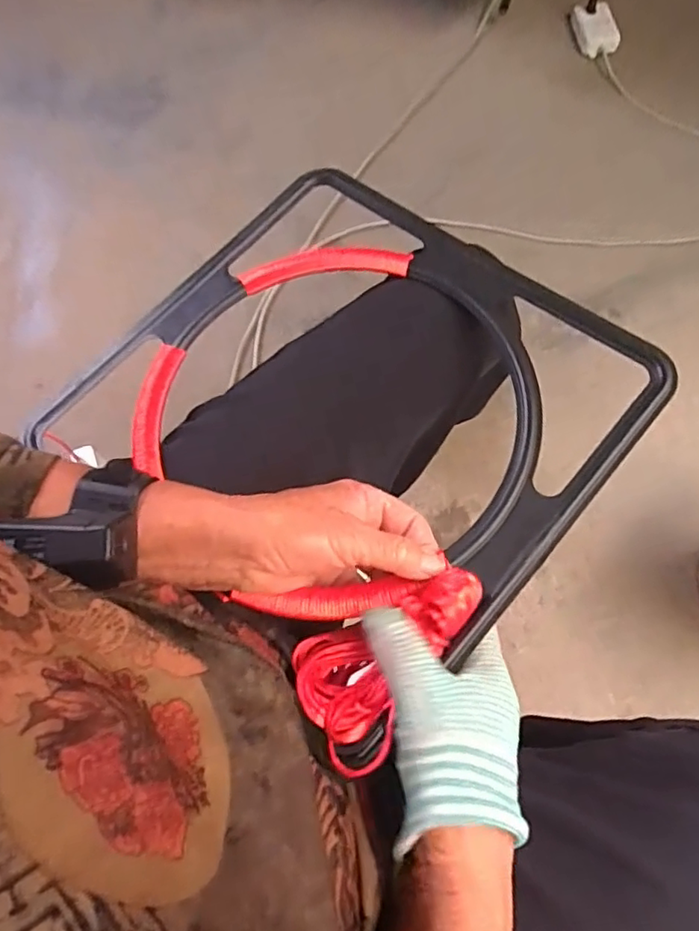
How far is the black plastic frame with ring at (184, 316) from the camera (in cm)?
39.8
